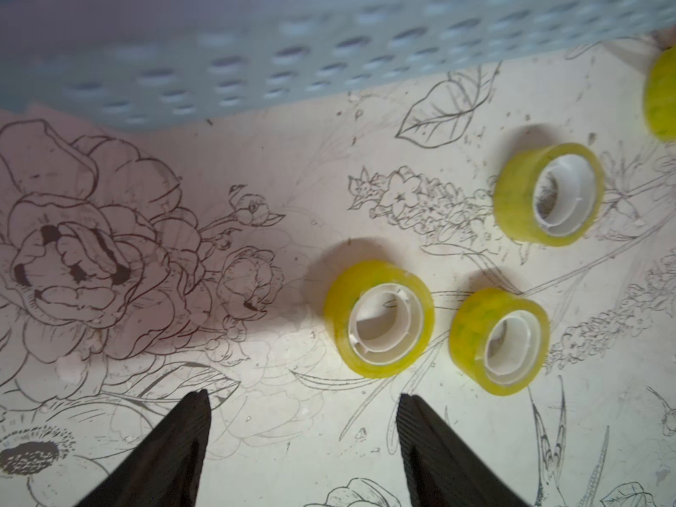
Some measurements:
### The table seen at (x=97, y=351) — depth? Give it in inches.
Its depth is about 4.3 in.

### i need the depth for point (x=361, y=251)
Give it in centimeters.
13.8 cm.

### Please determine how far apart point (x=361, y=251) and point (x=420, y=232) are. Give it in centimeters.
It comes to 3.1 cm.

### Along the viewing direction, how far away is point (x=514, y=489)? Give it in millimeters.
Close to 199 mm.

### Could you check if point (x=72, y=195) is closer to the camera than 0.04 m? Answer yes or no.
no

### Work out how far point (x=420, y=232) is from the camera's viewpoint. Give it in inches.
5.7 in from the camera.

